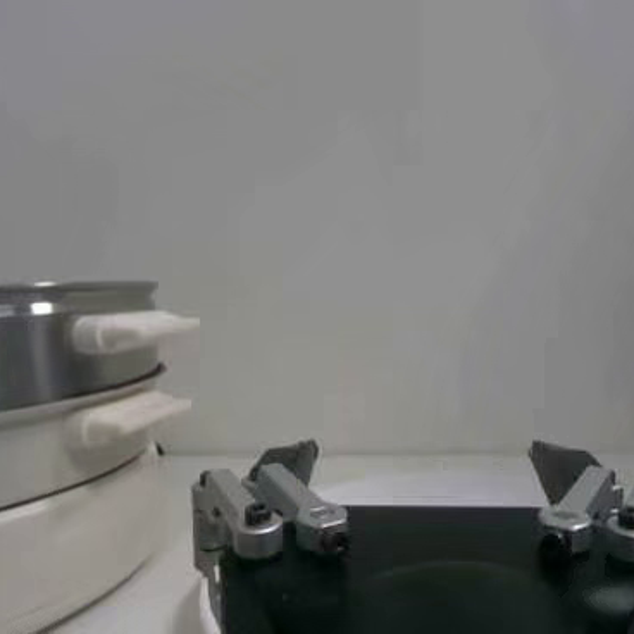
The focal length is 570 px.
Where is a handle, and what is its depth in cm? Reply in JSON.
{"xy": [111, 333], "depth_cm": 35.8}
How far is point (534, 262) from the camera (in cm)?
66.9
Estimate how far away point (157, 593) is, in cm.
39.7
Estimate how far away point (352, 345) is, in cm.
69.6
